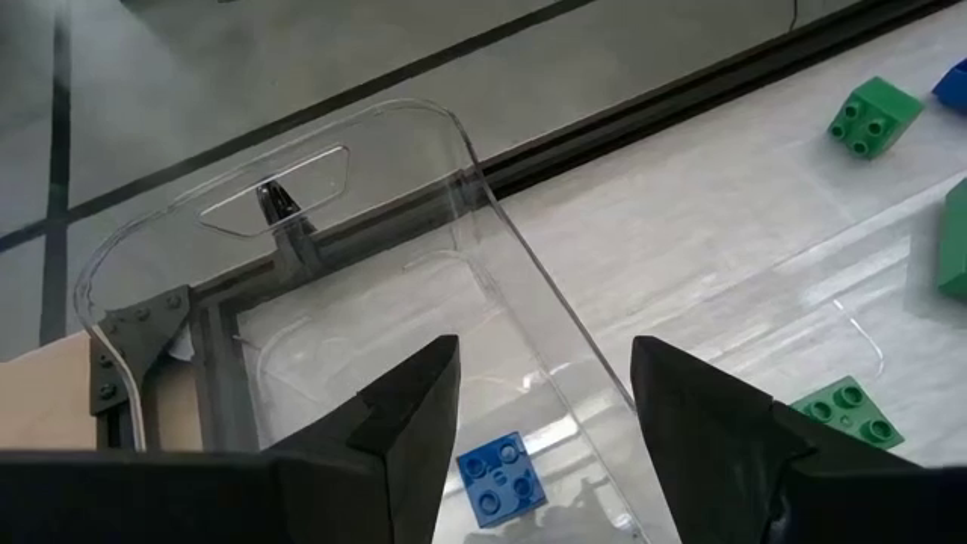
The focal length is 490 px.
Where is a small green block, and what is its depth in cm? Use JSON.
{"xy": [878, 114], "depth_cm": 27.6}
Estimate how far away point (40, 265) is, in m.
1.644
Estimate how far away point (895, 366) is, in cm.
24.1
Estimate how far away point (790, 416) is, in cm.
6.8
